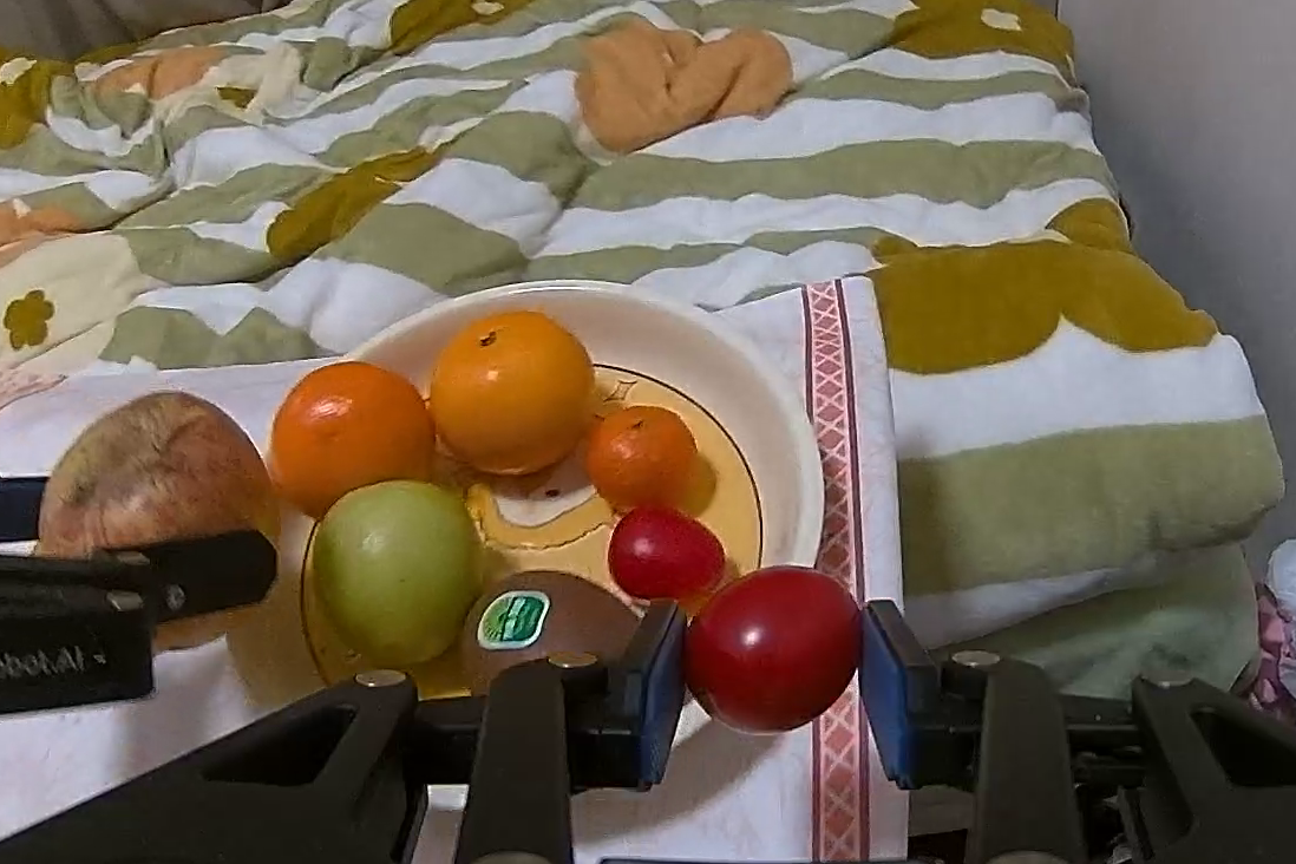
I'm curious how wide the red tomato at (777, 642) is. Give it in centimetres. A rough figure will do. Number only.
3
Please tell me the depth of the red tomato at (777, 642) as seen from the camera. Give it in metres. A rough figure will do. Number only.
0.13
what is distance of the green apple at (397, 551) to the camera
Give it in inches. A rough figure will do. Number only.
9
